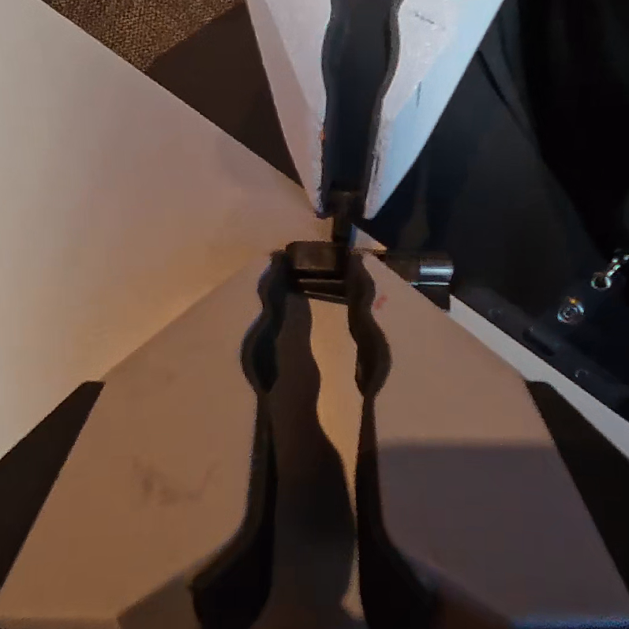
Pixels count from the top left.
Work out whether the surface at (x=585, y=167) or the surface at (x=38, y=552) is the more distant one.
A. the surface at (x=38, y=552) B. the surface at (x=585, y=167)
B. the surface at (x=585, y=167)
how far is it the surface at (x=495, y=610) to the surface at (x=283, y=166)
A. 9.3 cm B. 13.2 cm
B. 13.2 cm
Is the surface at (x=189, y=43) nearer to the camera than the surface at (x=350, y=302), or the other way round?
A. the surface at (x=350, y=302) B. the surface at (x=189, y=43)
A. the surface at (x=350, y=302)
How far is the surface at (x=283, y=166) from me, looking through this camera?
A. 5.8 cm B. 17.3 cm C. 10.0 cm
B. 17.3 cm
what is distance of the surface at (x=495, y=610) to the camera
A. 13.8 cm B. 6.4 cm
B. 6.4 cm
